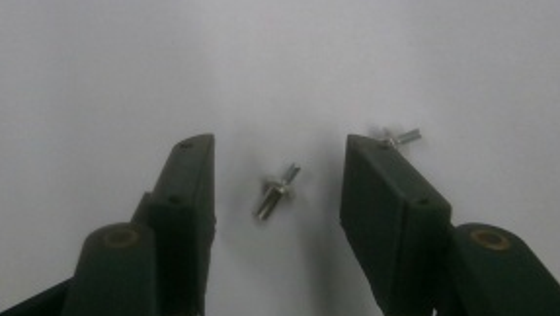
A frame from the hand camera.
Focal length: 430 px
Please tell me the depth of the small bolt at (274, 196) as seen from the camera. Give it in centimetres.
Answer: 11.7 centimetres
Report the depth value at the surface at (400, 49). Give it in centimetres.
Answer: 12.2 centimetres
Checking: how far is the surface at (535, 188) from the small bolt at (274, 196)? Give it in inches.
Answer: 2.8 inches
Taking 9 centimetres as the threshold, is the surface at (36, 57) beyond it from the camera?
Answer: yes
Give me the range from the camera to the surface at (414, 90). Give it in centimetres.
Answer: 12.1 centimetres
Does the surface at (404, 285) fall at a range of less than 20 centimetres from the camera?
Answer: yes
